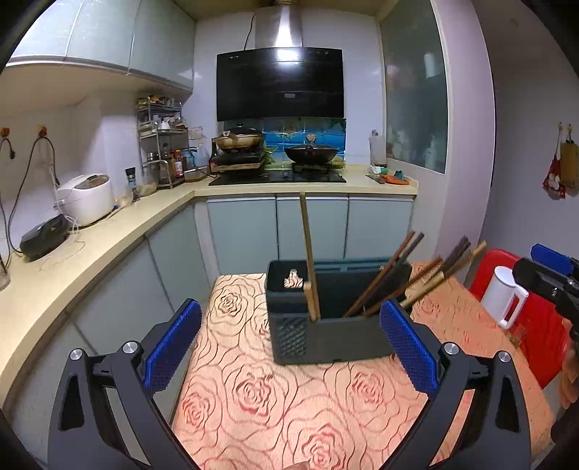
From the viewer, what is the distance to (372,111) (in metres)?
1.352

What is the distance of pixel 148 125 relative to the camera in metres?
0.992

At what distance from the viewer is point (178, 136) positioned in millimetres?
1335

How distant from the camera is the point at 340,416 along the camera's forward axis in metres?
0.239

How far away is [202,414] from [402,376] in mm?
322

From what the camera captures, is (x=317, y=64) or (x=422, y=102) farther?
(x=317, y=64)

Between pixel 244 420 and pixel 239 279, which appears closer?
pixel 244 420

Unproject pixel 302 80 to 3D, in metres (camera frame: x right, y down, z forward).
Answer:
(0.089, -1.037, 1.178)

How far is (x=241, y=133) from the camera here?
1155 millimetres

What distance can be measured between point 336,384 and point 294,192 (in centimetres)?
92.0

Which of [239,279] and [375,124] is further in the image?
[375,124]

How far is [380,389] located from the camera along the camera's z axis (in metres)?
0.271

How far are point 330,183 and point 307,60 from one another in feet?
2.936

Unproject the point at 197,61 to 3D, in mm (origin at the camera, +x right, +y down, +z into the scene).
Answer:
(-694, -1353, 1176)

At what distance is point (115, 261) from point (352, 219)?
3.504ft

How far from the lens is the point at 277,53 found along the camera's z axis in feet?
3.549

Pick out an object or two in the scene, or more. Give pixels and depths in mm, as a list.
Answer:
- long counter (108, 238): 554 mm
- stove (276, 176): 1227 mm
- dark box (325, 336): 294 mm
- table (289, 404): 263 mm

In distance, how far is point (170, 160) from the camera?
115.7cm
